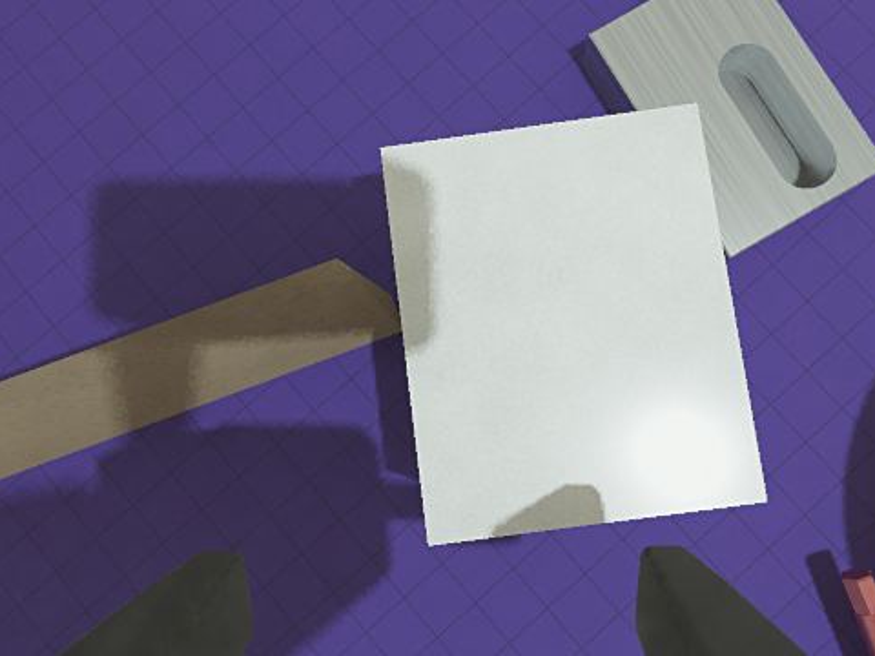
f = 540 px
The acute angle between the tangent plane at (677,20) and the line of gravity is 90 deg.
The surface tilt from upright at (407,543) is 90 deg.
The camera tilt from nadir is 9 deg.
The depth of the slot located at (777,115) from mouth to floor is 15 mm.
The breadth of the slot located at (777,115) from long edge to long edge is 19 mm.
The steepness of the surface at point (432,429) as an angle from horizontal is 0 deg.
